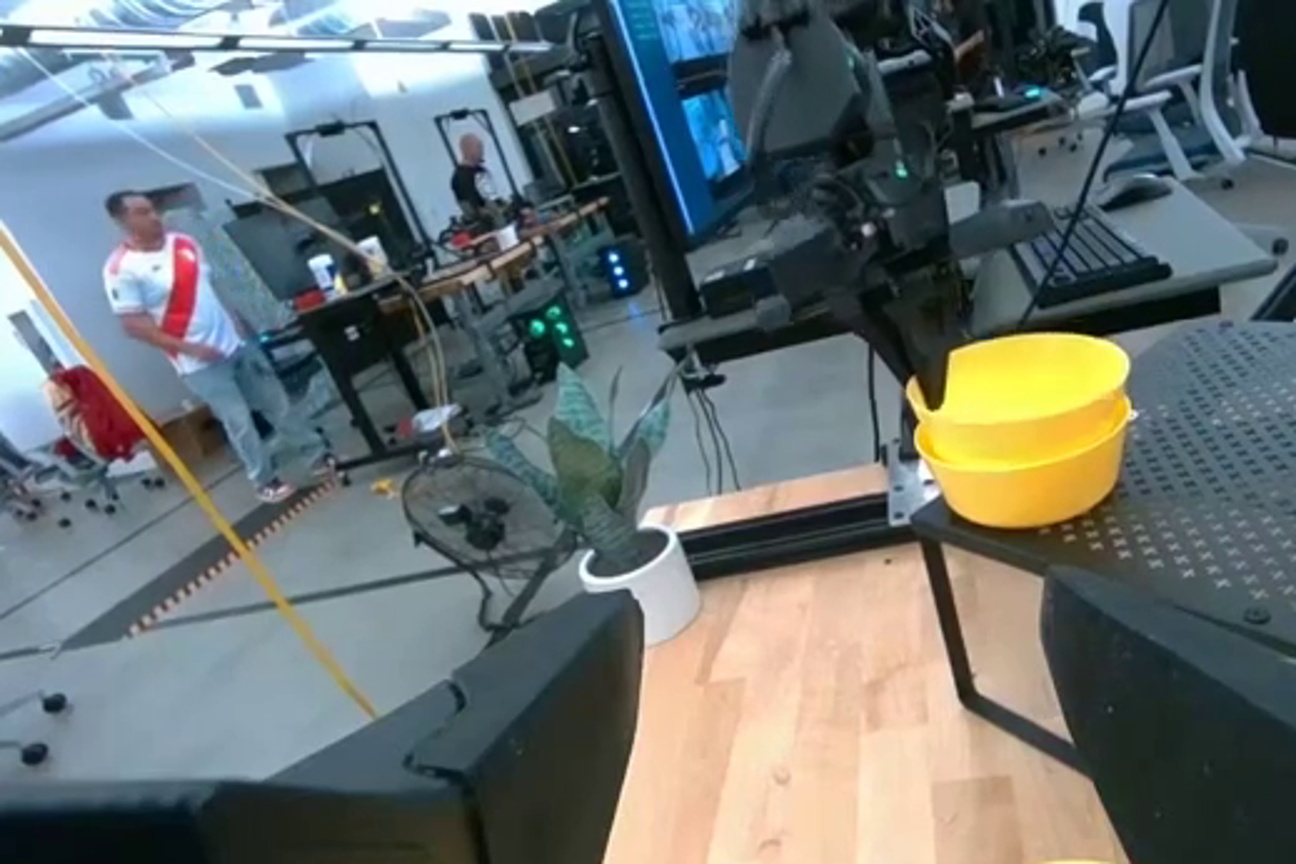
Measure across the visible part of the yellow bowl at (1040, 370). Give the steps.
True size ~ 12.2 cm
Opposite edges: (910, 399), (1122, 399)
Apparent size = 1122 - 910 = 212 px
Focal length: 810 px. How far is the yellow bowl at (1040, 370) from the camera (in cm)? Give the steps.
Depth = focal length * true size / apparent size = 810 * 12.2 / 212 = 46.6 cm
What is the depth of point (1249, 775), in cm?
6.7
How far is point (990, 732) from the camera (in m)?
0.519
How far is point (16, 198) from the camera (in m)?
4.314
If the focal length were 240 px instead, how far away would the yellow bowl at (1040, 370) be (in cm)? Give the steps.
Depth = focal length * true size / apparent size = 240 * 12.2 / 212 = 13.8 cm
